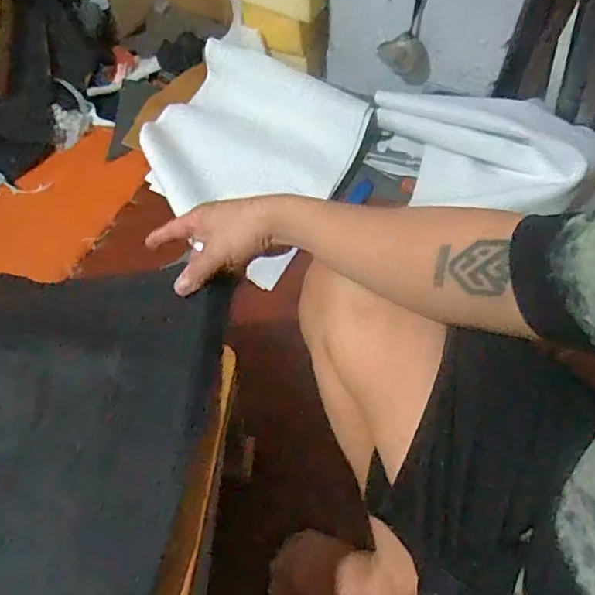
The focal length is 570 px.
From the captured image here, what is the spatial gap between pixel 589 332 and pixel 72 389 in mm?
437

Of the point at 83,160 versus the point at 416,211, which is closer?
the point at 416,211

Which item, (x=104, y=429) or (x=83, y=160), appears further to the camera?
(x=83, y=160)

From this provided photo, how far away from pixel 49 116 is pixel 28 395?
677 millimetres

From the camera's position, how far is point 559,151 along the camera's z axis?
834 millimetres

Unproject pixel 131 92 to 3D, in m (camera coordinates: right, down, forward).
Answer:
(-0.312, -0.393, 1.092)

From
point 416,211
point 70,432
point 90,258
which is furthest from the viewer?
point 90,258

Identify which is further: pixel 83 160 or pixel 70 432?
pixel 83 160

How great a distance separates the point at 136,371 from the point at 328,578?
33.1 centimetres

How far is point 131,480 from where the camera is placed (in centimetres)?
50.3

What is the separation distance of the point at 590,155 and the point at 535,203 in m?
0.11

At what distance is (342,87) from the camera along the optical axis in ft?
3.46

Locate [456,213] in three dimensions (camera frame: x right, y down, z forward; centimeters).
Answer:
(12.5, -6.6, 43.9)

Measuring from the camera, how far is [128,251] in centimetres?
94.6

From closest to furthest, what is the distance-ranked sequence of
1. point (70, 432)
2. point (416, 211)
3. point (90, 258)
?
point (416, 211) < point (70, 432) < point (90, 258)

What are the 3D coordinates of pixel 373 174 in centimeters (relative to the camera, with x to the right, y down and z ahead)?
(13.4, -21.4, 97.5)

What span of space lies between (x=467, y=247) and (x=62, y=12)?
3.298 ft

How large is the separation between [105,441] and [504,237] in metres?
0.38

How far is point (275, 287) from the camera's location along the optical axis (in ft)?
2.90

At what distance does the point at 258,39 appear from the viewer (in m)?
1.02

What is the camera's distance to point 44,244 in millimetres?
952

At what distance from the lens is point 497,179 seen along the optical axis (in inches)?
37.26

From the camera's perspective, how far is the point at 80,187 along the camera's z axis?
1.01 metres
